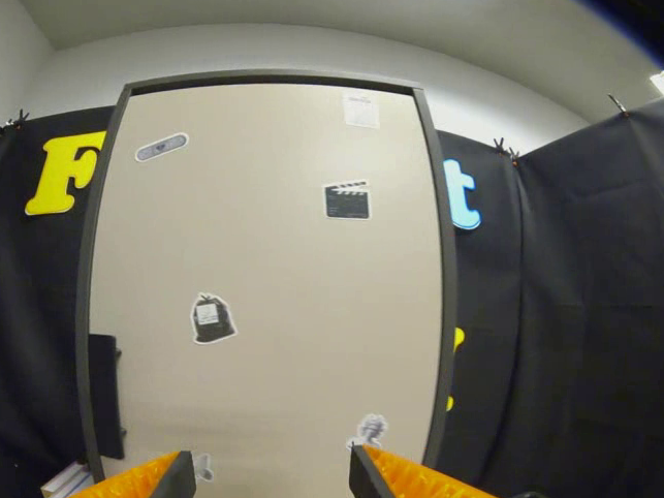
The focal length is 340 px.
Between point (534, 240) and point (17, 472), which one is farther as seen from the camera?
point (534, 240)

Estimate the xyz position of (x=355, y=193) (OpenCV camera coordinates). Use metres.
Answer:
(0.027, -0.068, 0.357)

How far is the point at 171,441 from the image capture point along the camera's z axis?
0.856ft

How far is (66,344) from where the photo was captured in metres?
0.59

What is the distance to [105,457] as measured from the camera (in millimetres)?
234

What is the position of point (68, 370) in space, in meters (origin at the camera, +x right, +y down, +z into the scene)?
(-0.645, 0.321, 0.572)

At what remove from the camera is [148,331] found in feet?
0.94

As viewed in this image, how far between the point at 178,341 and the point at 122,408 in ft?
0.37

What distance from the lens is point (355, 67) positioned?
4.662 ft

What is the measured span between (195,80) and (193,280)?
0.31m

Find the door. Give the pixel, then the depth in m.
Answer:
(263, 336), 0.306 m

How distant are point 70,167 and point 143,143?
0.63 meters

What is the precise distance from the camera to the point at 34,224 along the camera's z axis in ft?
2.05

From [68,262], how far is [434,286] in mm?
836

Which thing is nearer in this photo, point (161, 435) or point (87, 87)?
point (161, 435)

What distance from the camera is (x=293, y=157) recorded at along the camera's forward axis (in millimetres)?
356

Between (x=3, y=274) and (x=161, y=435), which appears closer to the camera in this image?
(x=161, y=435)

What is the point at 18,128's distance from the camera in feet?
2.11
